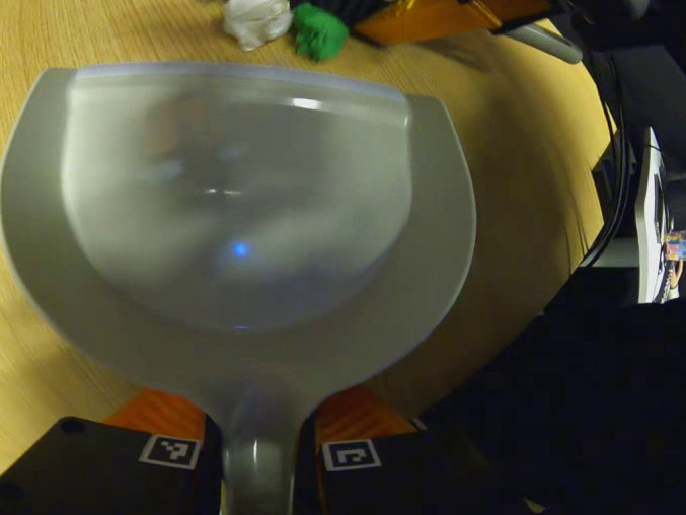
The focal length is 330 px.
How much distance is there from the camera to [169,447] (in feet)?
0.203

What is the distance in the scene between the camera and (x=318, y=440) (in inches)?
3.23

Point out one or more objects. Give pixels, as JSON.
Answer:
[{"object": "dustpan", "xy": [239, 201]}]

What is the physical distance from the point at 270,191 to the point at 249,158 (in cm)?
1.9

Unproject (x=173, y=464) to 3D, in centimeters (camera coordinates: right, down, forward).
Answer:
(-3.5, 5.9, 5.5)

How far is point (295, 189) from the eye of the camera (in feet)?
0.468

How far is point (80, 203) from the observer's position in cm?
10.5

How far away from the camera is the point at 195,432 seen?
0.076 metres

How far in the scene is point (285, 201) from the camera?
0.467ft

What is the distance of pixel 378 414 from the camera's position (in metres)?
0.098

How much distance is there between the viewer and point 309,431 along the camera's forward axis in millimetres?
86

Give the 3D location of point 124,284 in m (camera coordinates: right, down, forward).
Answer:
(-0.092, 0.016, 0.115)
